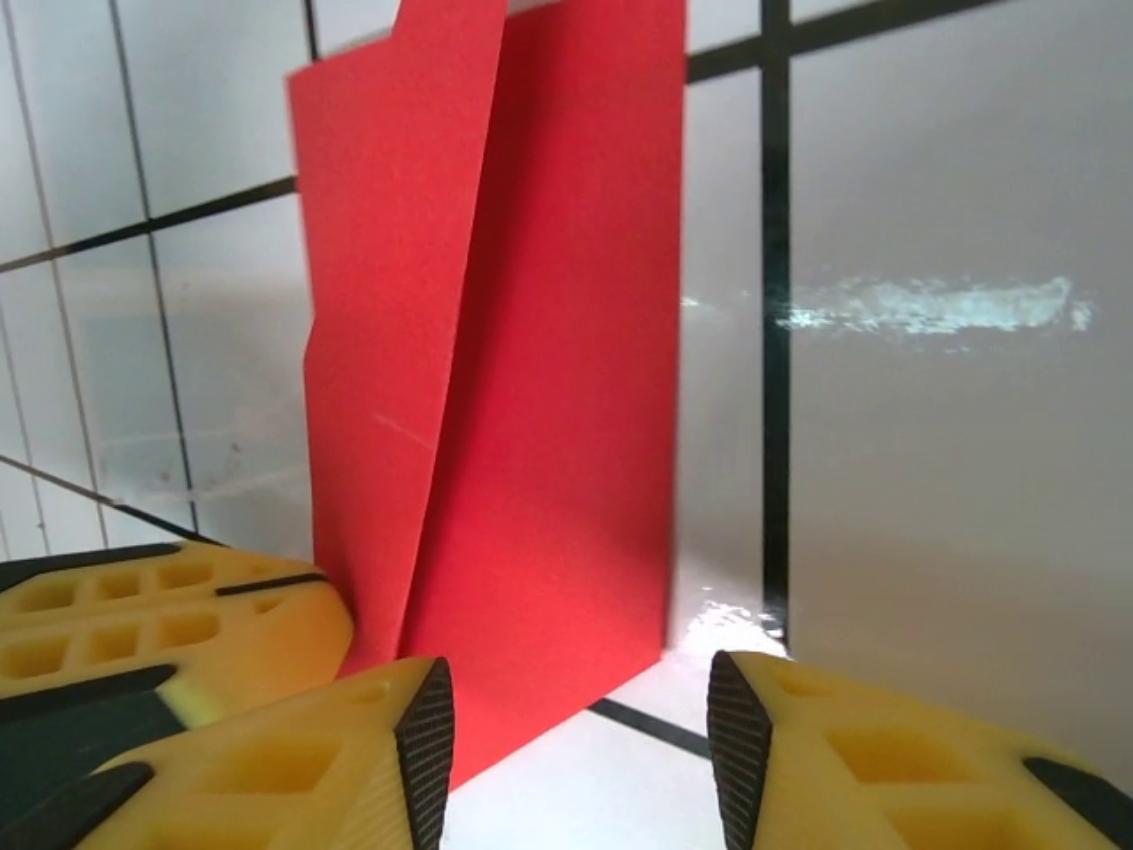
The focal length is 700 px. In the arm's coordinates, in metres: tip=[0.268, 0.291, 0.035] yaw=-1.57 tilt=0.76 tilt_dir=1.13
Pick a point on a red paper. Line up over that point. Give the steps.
Red paper: at (533, 565)
Spot straight below the gripper: (675, 631)
Error right in the image ≈ -0.029 m
Error up in the image ≈ 0.005 m
Image right, in the arm's axes = (cos(yaw), sin(yaw)) = (cos(-1.57), sin(-1.57)) = (0.001, -1.000)
Image up, in the arm's axes = (-sin(yaw), cos(yaw)) = (1.000, 0.001)
Move = error right × image right + error up × image up = -0.029 × (0.001, -1.000) + 0.005 × (1.000, 0.001) = (0.005, 0.029) m
New position = tip + move = (0.268, 0.291) + (0.005, 0.029) = (0.273, 0.320) m
Distance to move = √(0.005² + 0.029²) = 0.029 m
Already lined up (within 0.02 m)? 0.029 ≥ 0.02, so no
